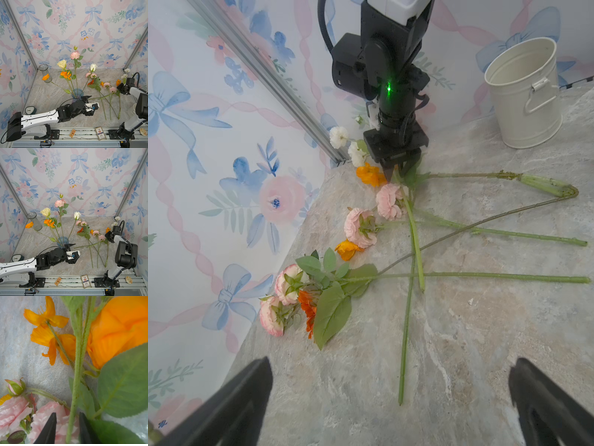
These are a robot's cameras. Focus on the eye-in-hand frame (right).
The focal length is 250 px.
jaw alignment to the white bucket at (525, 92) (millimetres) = right by 195, then up by 90
